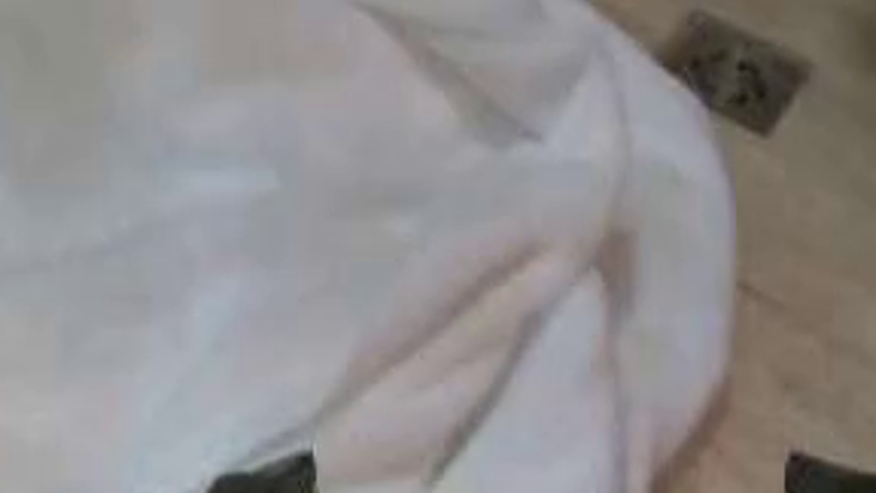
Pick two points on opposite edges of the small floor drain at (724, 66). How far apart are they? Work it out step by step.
Actual span ≈ 9.7 cm
Edges: (672, 38), (790, 102)
Apparent span = √((790 − 672)² + (102 − 38)²) = 134 px
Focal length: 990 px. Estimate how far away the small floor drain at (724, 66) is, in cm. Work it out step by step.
Depth = focal length × actual span / apparent span = 990 × 9.7 / 134 = 71.7 cm
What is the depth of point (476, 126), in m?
0.578
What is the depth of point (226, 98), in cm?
55.0
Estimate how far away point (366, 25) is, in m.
0.589
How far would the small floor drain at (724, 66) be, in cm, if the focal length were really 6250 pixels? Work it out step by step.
Depth = focal length × actual span / apparent span = 6250 × 9.7 / 134 = 452.4 cm
